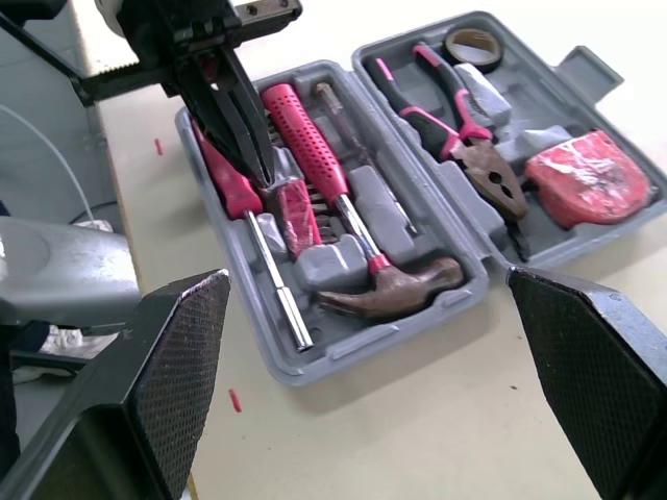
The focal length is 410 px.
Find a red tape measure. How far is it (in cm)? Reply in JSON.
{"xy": [585, 176], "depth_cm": 22.9}
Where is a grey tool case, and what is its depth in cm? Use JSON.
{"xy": [589, 69], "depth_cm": 25.9}
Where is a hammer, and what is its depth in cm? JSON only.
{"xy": [349, 214], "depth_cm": 23.3}
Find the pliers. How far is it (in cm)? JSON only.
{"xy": [460, 115], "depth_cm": 26.5}
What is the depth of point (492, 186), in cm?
23.6
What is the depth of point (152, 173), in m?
0.276
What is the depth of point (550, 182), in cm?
23.0
